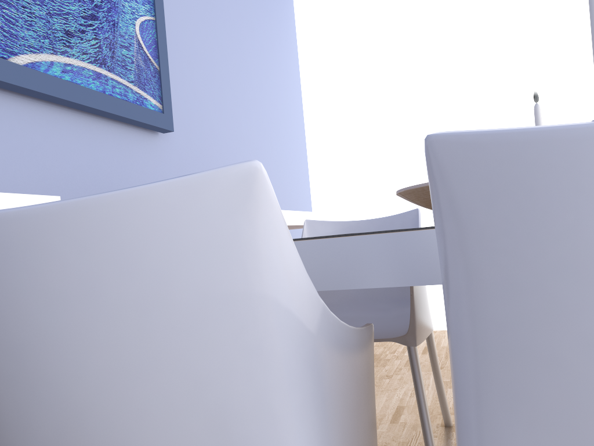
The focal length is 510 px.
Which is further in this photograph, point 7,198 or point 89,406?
point 7,198

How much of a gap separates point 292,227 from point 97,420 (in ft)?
6.61

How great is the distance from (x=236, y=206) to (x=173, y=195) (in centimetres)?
5

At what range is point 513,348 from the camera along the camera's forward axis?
0.37 m

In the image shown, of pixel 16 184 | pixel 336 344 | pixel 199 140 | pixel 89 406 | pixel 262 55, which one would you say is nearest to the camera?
pixel 89 406

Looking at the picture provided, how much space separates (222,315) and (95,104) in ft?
4.63

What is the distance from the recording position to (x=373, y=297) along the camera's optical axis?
1.87 metres

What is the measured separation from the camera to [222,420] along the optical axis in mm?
459

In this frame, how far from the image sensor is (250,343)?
0.45 meters

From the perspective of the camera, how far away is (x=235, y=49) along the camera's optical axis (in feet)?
9.41

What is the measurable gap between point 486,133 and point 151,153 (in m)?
1.83

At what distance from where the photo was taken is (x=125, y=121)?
1835 millimetres

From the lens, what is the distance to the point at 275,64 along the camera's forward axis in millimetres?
3436

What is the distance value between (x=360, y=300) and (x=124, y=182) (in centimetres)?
96

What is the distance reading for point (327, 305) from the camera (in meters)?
1.90

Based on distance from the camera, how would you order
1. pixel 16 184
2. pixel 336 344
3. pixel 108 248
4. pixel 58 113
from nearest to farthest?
pixel 108 248, pixel 336 344, pixel 16 184, pixel 58 113

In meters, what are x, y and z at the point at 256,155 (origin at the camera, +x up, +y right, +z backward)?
(0.39, -0.24, -2.99)

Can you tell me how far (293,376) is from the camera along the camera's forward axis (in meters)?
0.47

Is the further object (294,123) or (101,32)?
(294,123)

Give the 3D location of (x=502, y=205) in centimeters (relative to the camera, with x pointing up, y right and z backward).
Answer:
(1, 14, -36)

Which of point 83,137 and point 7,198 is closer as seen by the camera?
point 7,198

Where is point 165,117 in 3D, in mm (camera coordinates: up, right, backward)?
(412, -517, -2015)

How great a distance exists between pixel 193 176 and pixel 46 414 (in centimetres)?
27
